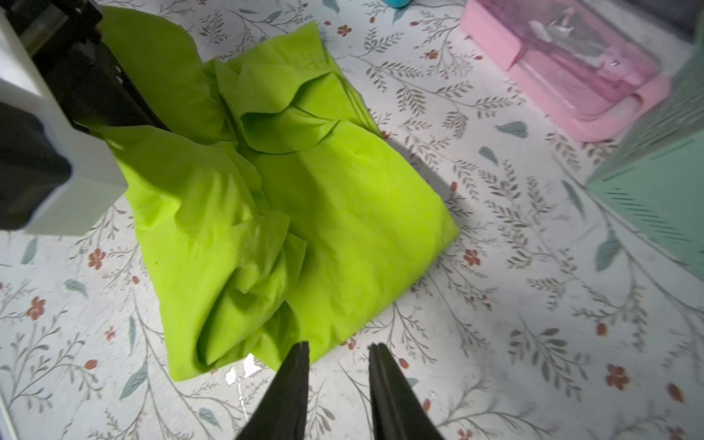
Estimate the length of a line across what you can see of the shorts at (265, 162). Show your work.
Actual size ~ 21.3 cm
Opposite edges: (133, 213), (374, 121)
Size in the image = sqrt((374 - 133)**2 + (213 - 121)**2) = 258 px
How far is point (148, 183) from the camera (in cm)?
13.7
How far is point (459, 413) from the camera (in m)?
0.197
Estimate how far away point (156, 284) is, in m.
0.149
